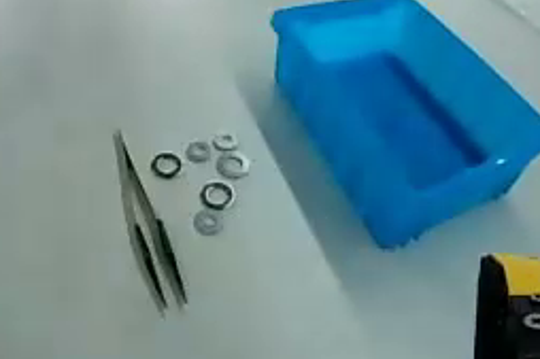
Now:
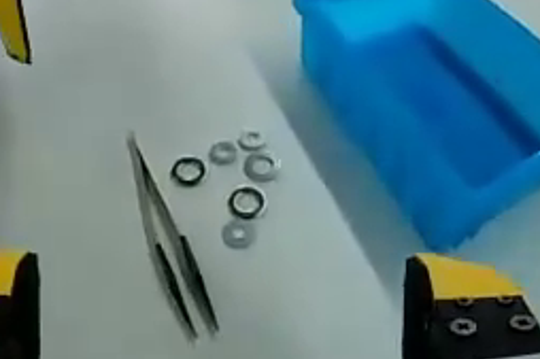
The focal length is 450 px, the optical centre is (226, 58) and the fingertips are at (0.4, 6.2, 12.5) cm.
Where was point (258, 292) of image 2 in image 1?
[224, 274]
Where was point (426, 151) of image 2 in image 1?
[381, 161]
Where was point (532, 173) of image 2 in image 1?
[476, 186]
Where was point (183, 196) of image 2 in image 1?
[161, 186]
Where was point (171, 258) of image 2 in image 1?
[148, 239]
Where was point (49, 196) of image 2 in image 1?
[37, 180]
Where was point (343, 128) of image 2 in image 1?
[308, 137]
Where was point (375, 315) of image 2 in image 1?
[329, 302]
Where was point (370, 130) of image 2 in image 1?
[333, 140]
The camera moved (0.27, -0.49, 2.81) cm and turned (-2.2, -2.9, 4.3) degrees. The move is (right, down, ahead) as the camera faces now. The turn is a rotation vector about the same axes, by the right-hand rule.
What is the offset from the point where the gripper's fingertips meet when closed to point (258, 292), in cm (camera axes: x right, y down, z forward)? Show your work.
Match in image 1: (224, 274)
Lens distortion: too large to triangulate
Depth ≈ 17.6 cm
Right of the camera ≈ 1.4 cm
Down from the camera ≈ 10.1 cm
From the fingertips = (right, down, depth) - fingertips = (1.4, 10.1, 17.6) - (0.4, 6.2, 12.5) = (1.0, 3.9, 5.1) cm
Between the fingers? no
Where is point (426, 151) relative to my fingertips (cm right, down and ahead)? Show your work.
Match in image 1: (381, 161)
Lens distortion: too large to triangulate
Depth ≈ 17.4 cm
Right of the camera ≈ 8.4 cm
Down from the camera ≈ 4.0 cm
From the fingertips = (right, down, depth) - fingertips = (8.4, 4.0, 17.4) - (0.4, 6.2, 12.5) = (8.0, -2.2, 4.9) cm
Between the fingers? no
